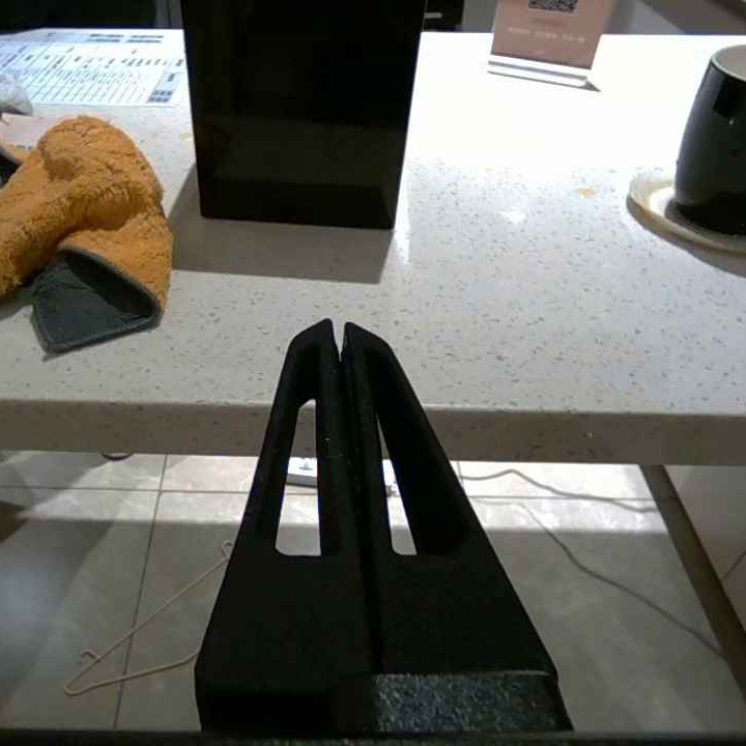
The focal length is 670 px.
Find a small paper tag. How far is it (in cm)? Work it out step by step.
Pixel: (544, 29)
Edge pixels: (493, 34), (602, 34)
Size in the image = 602 - 493 = 109 px
Physical size ≈ 10.3 cm
Depth = focal length · physical size / size in the image = 670 · 10.3 / 109 = 63.3 cm
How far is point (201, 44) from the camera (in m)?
0.386
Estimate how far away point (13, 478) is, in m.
1.413
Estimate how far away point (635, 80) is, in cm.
64.7
